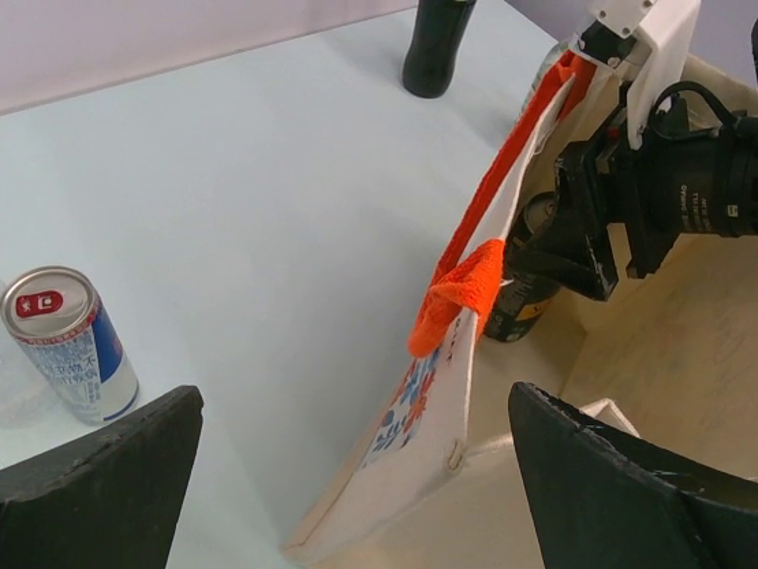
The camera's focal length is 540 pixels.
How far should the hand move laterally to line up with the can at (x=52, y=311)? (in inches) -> Left by 6.9 in
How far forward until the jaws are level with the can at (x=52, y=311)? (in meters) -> 0.123 m
